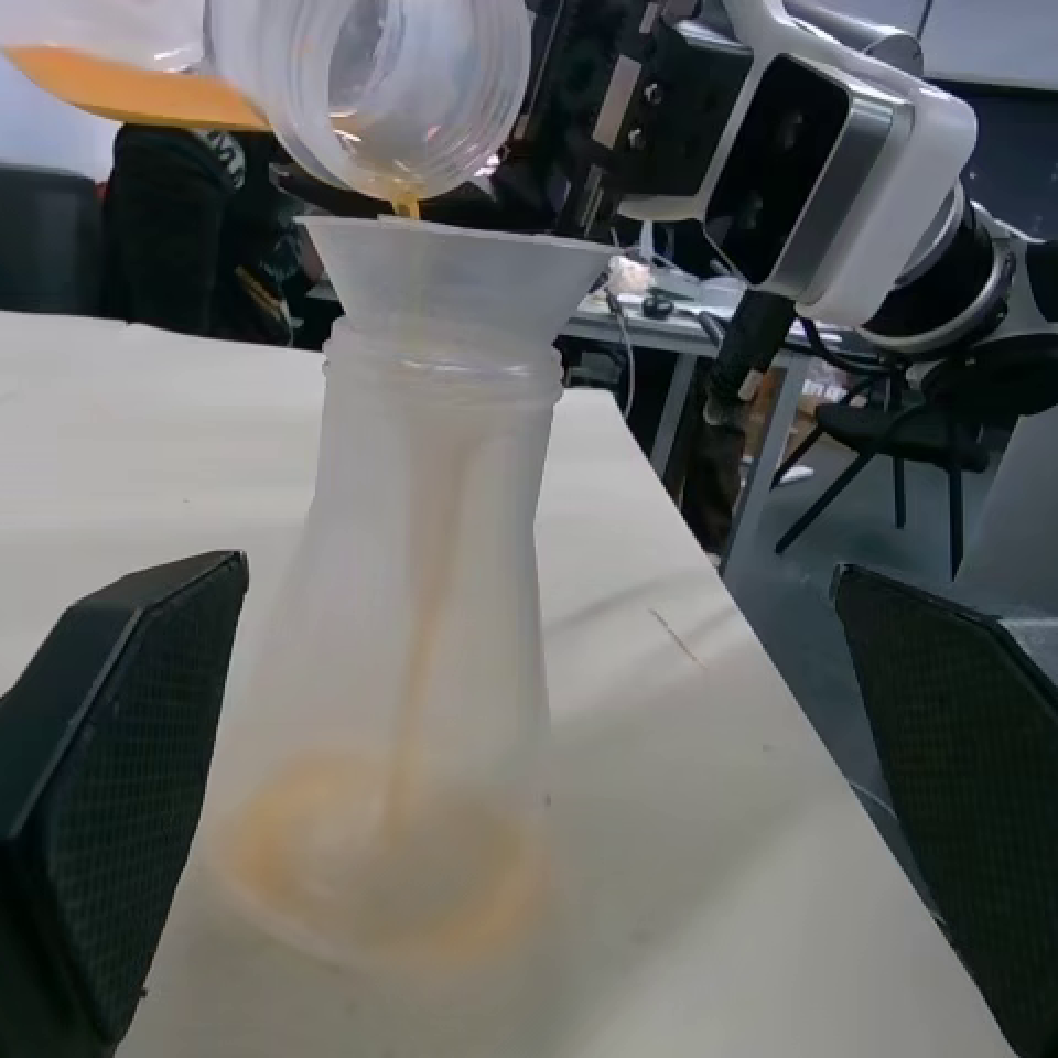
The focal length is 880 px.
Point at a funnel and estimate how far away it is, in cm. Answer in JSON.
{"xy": [404, 274], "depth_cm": 13.1}
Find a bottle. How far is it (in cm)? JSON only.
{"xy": [380, 854], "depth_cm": 19.9}
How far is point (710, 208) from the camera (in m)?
0.20
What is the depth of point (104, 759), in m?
0.06
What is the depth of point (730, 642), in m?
0.35
